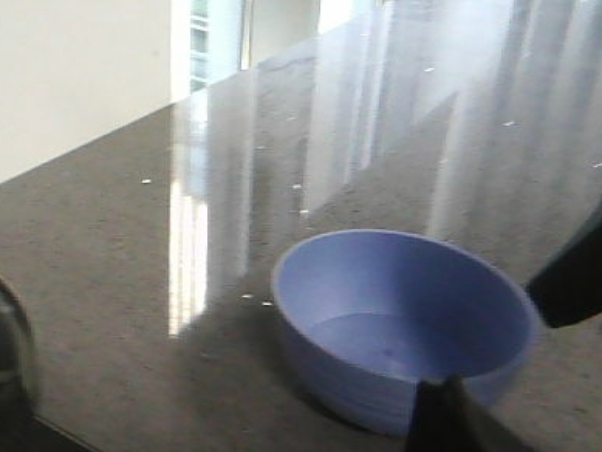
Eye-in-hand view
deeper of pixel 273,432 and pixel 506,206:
pixel 506,206
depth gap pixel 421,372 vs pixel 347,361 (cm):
9
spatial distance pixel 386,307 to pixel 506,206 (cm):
24
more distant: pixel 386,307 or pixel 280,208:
pixel 280,208
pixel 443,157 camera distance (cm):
77
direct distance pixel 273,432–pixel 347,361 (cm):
7
